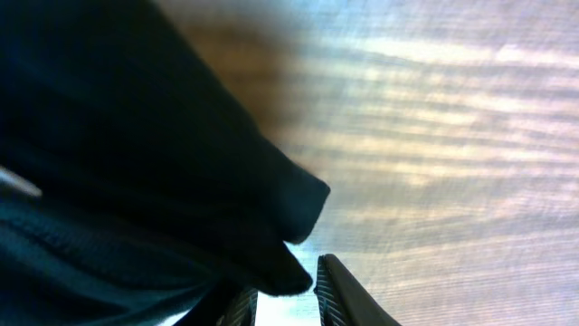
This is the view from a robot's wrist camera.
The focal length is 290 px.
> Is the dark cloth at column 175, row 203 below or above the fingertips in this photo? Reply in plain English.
The dark cloth at column 175, row 203 appears above the fingertips in the photo.
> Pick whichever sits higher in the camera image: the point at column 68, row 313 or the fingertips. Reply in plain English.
In the camera image, the fingertips appear higher than the point at column 68, row 313.
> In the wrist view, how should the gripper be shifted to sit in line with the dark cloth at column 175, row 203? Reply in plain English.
Just 1.6 in to the left and 0.4 in up.
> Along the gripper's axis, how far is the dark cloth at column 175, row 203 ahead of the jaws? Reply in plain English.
Approximately 0.8 in.
